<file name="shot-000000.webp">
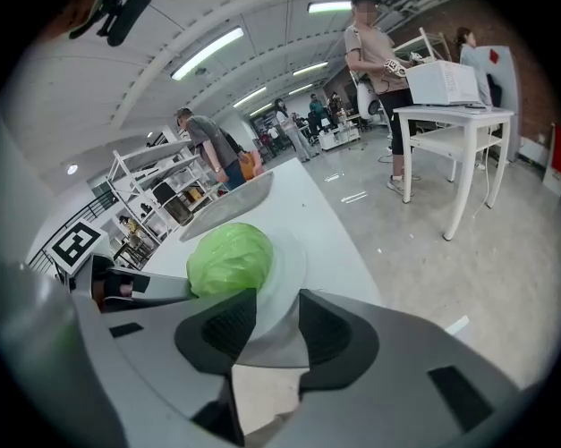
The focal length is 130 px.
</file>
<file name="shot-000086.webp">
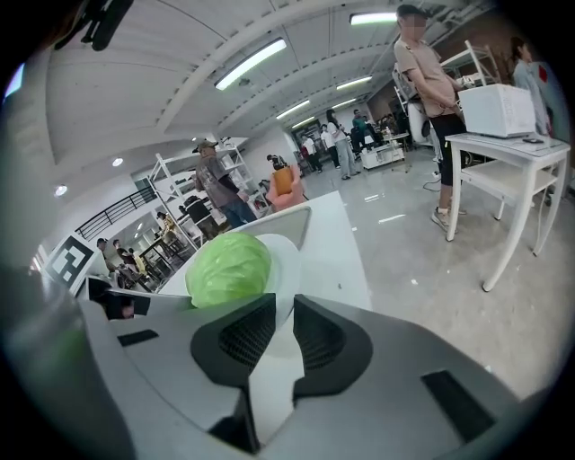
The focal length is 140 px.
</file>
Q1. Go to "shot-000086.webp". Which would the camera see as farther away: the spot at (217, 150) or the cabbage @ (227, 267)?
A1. the spot at (217, 150)

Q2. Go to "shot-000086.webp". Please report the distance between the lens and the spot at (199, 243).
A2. 2254 mm

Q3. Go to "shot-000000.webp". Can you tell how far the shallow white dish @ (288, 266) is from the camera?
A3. 137 mm

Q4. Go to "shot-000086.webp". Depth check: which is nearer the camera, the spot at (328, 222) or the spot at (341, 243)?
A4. the spot at (341, 243)

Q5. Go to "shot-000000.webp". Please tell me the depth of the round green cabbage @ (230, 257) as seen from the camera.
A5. 109 mm

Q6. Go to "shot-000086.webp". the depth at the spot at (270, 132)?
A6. 4780 mm

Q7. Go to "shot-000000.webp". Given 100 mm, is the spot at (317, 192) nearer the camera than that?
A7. no

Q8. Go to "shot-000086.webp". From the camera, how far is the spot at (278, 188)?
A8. 2503 mm

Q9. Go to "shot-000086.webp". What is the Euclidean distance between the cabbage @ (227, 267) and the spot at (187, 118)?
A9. 3760 mm

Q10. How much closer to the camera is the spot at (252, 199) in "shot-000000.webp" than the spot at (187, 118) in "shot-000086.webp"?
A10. 1738 mm

